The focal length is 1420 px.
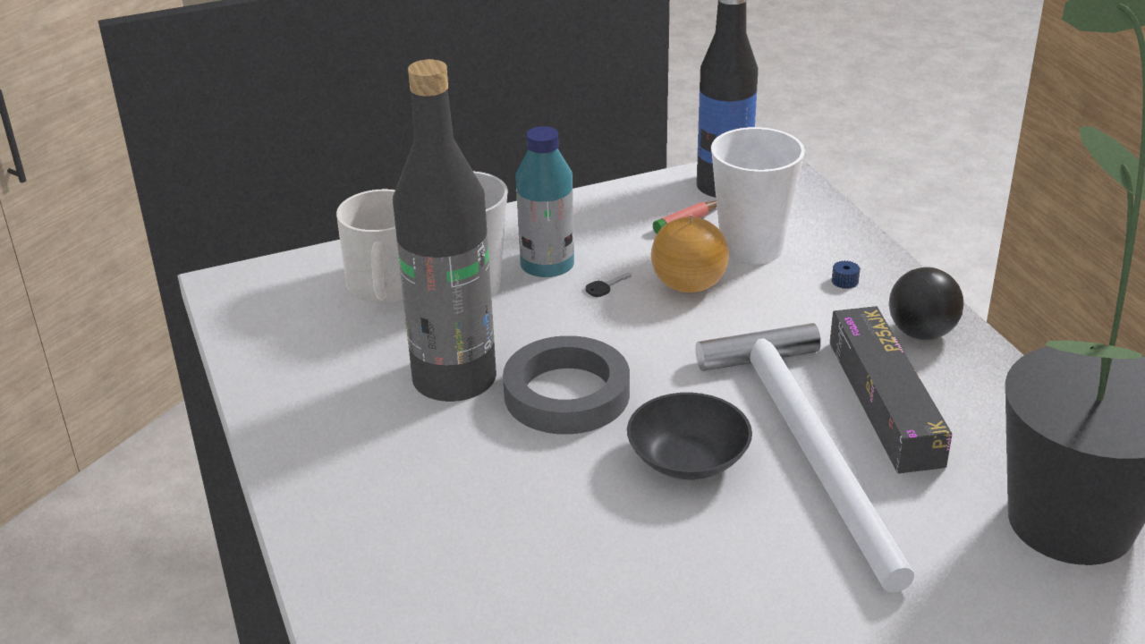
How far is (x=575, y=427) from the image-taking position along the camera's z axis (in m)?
1.20

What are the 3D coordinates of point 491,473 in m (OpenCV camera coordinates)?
(-0.067, 0.125, 1.167)

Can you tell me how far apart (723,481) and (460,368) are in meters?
0.25

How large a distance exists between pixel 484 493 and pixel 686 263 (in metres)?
0.32

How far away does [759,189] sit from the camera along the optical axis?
1355 millimetres

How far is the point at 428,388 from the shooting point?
1245 millimetres

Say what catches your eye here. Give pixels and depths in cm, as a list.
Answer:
- bottle (545, 207): 135.9 cm
- mug (370, 247): 133.9 cm

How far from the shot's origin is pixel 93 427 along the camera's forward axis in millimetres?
2583

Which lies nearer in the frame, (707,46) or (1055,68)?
(1055,68)

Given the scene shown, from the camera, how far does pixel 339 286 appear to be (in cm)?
140.0

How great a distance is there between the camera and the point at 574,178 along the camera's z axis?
77.03 inches

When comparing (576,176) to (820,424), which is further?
(576,176)

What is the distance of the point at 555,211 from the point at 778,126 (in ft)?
7.80

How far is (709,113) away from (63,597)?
1.47 m

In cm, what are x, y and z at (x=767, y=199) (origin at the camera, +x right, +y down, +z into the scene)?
(18.8, -11.7, 136.4)

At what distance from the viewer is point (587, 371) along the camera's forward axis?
1.28m

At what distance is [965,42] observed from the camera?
13.264 feet
